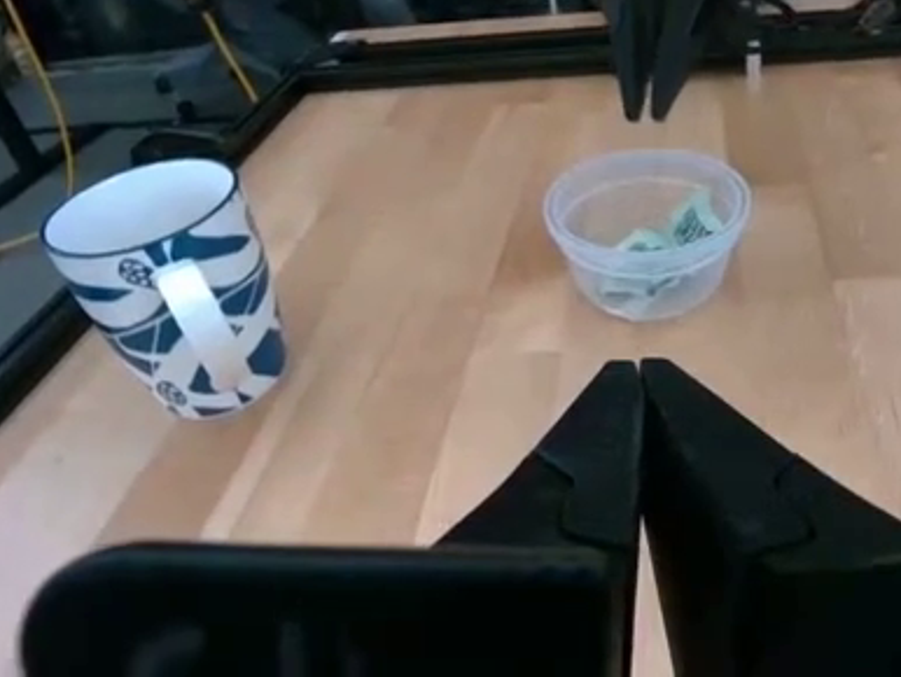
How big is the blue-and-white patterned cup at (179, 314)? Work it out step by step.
True span ~ 12.4 cm
Edge pixels: (126, 174), (217, 414)
Apparent span = sqrt((217 - 126)**2 + (414 - 174)**2) = 257 px
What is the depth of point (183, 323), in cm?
30.3
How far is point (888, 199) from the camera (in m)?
0.463
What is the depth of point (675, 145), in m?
0.552
